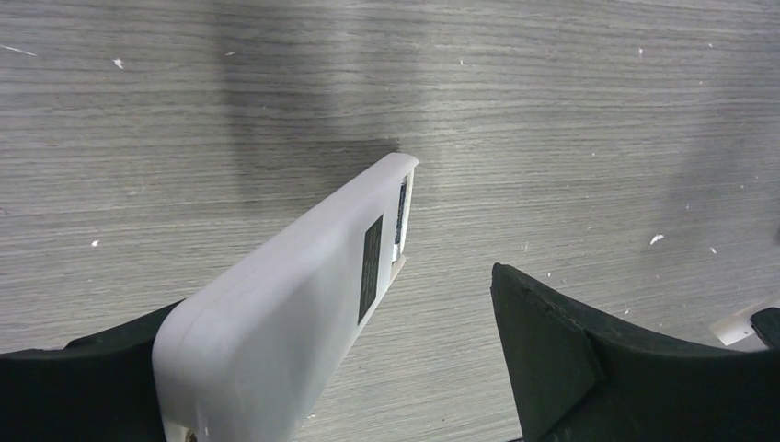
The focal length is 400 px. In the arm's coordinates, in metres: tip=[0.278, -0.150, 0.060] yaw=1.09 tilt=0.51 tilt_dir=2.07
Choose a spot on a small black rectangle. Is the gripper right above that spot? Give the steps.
Small black rectangle: at (372, 246)
Where the gripper would land: (381, 271)
Offset right in the image ≈ -0.006 m
Offset up in the image ≈ 0.016 m
Image right, in the arm's axes = (cos(yaw), sin(yaw)) = (cos(1.09), sin(1.09)) = (0.462, 0.887)
Image up, in the arm's axes = (-sin(yaw), cos(yaw)) = (-0.887, 0.462)
Move = offset right × image right + offset up × image up = -0.006 × (0.462, 0.887) + 0.016 × (-0.887, 0.462) = (-0.017, 0.002) m
Target = tip + move = (0.278, -0.150) + (-0.017, 0.002) = (0.261, -0.148) m
Distance to move = √((-0.017)² + 0.002²) = 0.017 m
Lined up (within 0.02 m)? 0.017 < 0.02, so yes
